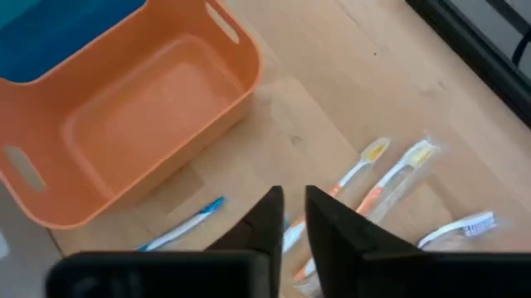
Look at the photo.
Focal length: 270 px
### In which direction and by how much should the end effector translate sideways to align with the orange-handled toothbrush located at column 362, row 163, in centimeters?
8.6 cm to the right.

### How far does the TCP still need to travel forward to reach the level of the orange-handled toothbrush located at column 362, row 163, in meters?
About 0.153 m.

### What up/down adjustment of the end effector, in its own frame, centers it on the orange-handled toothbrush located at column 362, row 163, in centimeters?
5.2 cm down.

